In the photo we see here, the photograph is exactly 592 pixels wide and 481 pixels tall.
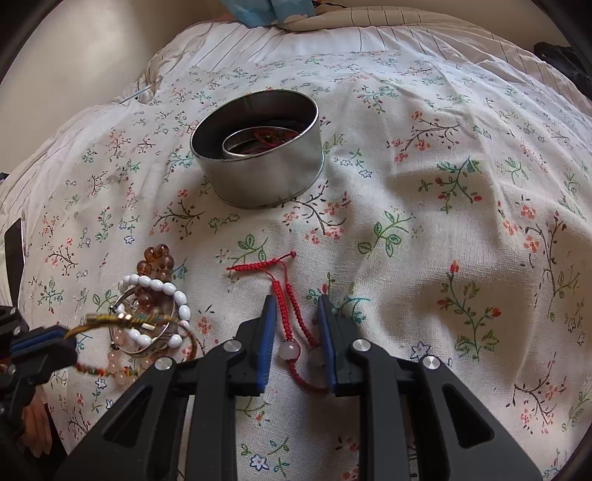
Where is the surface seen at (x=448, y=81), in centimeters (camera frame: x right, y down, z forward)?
(17.6, -19.5, 16.6)

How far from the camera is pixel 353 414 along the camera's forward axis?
7.9 centimetres

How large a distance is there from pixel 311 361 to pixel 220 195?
0.14m

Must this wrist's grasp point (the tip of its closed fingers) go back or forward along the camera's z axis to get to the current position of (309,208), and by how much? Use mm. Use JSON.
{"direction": "forward", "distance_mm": 20}

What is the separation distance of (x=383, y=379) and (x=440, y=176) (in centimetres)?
11.7

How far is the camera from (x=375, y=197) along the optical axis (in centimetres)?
13.4

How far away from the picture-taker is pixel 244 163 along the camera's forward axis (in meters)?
0.12

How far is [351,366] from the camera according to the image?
2.75 inches

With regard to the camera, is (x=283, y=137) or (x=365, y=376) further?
(x=283, y=137)

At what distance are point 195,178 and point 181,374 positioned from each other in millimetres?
175

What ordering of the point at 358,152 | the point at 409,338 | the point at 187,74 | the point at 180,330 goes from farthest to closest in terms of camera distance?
the point at 187,74 > the point at 358,152 > the point at 180,330 > the point at 409,338

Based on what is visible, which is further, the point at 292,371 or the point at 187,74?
the point at 187,74

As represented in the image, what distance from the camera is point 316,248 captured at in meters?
0.13

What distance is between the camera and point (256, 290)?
124mm

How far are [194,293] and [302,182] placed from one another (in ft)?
0.34

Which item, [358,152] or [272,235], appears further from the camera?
[358,152]

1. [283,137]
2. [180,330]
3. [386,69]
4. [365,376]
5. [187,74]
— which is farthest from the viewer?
[187,74]

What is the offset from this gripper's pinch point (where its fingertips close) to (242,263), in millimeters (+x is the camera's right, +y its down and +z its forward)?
(-34, -27, 6)

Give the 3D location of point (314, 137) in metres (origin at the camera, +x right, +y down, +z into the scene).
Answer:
(0.011, -0.074, 0.138)

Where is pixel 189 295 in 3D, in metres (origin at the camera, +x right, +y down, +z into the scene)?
(-0.068, 0.030, 0.132)

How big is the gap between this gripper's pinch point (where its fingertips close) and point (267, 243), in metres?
0.04

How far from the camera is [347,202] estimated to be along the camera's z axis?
0.14m

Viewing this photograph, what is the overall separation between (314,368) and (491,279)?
0.09 m

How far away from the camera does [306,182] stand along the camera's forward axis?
159 mm

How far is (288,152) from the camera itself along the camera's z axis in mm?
129

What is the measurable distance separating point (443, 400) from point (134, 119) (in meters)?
0.55

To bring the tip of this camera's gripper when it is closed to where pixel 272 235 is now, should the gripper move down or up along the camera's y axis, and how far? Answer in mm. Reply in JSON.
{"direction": "up", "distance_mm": 45}
